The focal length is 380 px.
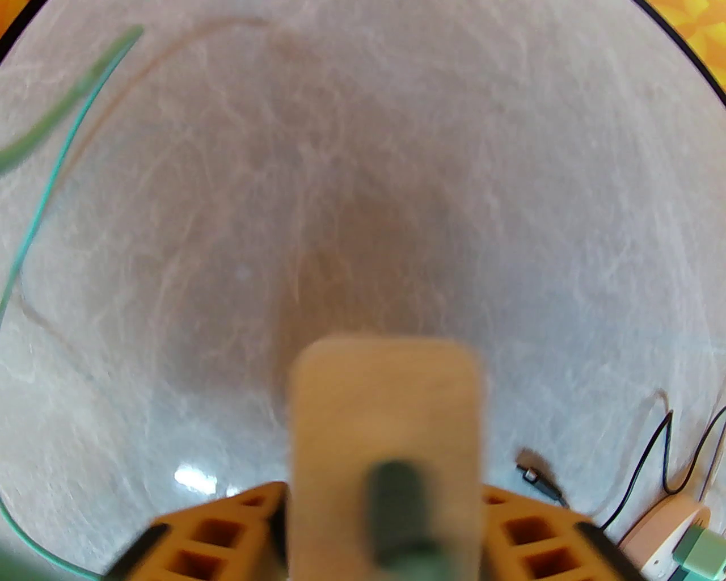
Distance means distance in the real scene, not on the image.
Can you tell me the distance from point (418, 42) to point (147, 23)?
0.117m

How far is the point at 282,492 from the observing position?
81 mm

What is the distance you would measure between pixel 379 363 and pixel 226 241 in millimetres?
75

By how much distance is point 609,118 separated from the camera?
13.4cm

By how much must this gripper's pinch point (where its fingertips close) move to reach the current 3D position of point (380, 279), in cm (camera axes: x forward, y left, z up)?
(3.1, -1.1, 5.3)

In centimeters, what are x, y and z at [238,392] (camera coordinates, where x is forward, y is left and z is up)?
(11.9, 4.1, -2.9)

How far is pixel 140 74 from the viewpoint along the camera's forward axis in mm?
107

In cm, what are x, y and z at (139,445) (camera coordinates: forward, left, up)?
(11.5, 8.3, -5.2)

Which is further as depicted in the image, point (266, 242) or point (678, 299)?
point (678, 299)

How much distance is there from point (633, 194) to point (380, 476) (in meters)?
0.165

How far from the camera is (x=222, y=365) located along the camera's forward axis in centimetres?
11.8

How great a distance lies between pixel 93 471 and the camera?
112 millimetres

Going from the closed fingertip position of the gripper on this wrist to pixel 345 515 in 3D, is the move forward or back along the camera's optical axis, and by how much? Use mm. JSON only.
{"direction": "back", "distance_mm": 31}

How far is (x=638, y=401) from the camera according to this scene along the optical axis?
0.468 feet

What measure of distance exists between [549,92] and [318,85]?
0.098 metres

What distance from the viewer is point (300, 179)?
118 mm

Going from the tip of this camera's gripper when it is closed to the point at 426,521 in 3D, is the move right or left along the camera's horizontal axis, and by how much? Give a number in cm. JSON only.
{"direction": "right", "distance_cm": 1.7}

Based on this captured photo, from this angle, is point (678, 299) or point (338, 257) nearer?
point (338, 257)

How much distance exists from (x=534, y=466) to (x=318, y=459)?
0.114 metres

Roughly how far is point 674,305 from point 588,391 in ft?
0.244

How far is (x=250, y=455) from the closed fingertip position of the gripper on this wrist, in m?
0.045

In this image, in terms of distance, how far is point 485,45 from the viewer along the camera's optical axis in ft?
0.407

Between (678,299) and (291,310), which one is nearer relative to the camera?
(291,310)

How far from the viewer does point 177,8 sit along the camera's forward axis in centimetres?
10.6

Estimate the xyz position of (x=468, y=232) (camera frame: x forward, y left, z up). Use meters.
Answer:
(0.126, -0.036, 0.024)
